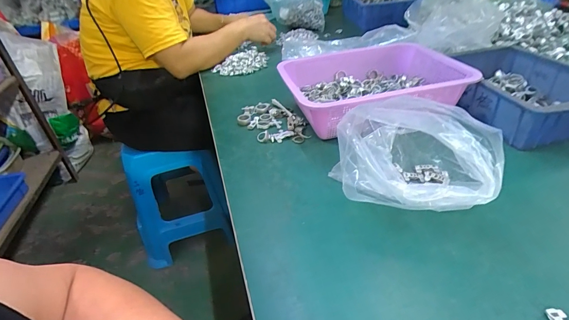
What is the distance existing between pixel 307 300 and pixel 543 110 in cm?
40.4

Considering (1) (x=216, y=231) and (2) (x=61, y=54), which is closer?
(1) (x=216, y=231)

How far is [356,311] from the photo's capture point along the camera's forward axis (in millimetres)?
287

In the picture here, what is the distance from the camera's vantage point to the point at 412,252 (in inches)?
13.16

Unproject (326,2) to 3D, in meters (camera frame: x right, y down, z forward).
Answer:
(0.172, -0.638, 1.272)

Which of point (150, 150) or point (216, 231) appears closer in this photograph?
point (150, 150)

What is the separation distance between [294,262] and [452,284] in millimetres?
156

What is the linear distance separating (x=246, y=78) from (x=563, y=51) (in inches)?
28.59

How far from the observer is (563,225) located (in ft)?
1.156

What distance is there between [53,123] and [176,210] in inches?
28.45

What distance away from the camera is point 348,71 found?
66.8 cm

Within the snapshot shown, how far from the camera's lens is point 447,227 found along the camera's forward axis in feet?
1.194

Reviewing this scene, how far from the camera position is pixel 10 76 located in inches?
50.98

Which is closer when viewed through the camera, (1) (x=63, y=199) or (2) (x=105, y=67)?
(2) (x=105, y=67)

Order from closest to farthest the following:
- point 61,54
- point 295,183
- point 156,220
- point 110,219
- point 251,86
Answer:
1. point 295,183
2. point 251,86
3. point 156,220
4. point 110,219
5. point 61,54

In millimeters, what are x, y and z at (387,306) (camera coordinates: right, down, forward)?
(95, 135, 289)

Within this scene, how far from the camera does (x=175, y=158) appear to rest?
3.370 feet

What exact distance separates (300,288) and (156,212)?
0.945m

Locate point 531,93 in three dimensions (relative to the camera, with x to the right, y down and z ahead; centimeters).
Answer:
(43.8, -11.8, 55.7)

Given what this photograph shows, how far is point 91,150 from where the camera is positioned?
71.90 inches

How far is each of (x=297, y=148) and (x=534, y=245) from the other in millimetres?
320

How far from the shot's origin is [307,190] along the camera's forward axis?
42.6 cm

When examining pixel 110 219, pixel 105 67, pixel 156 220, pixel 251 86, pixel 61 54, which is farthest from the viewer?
pixel 61 54
